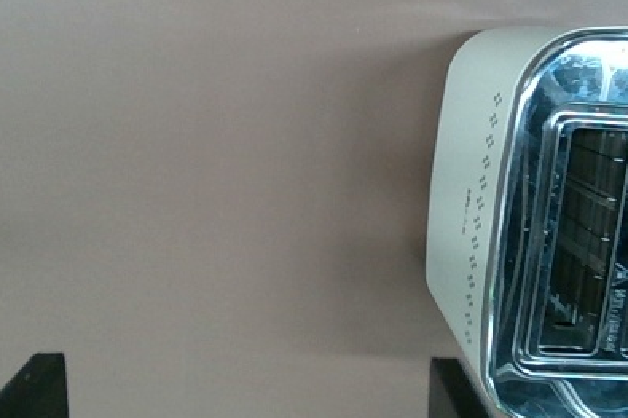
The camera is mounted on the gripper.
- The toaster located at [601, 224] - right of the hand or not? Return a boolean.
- True
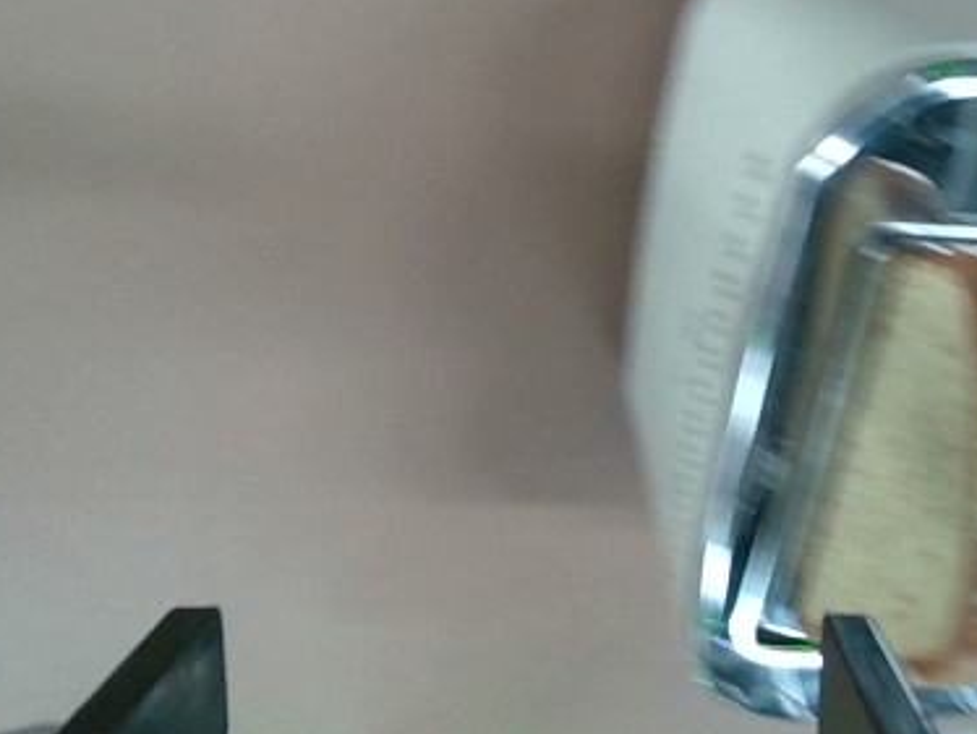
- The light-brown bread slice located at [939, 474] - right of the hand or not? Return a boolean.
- True
